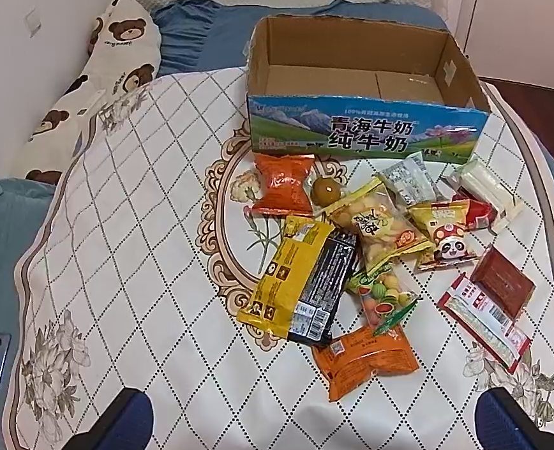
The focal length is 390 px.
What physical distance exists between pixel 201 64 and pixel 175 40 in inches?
10.61

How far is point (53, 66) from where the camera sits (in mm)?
1291

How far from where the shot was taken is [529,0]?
4.719 ft

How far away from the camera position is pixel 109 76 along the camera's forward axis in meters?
1.355

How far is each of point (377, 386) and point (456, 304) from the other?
128 millimetres

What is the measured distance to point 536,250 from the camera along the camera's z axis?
43.8cm

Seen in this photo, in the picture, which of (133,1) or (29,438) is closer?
(29,438)

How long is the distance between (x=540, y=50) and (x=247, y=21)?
5.136ft

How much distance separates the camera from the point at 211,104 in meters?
0.609

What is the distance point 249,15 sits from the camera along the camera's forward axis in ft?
5.279

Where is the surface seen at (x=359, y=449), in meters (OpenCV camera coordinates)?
(0.088, 0.248, 0.374)

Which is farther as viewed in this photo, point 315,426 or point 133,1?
point 133,1

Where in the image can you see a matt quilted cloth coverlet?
[145, 251]

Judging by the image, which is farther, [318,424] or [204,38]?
[204,38]

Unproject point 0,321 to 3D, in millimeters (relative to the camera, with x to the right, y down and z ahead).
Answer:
(-714, 214, 792)

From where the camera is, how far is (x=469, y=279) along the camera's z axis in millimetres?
410

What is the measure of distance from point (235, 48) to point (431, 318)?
1434 millimetres

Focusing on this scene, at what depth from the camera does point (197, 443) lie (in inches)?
16.16
